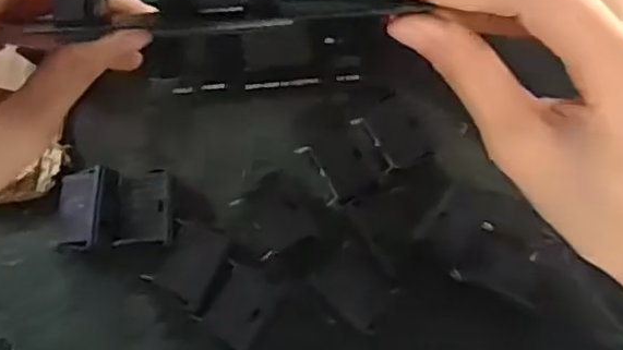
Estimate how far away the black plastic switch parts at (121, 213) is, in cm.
29.9
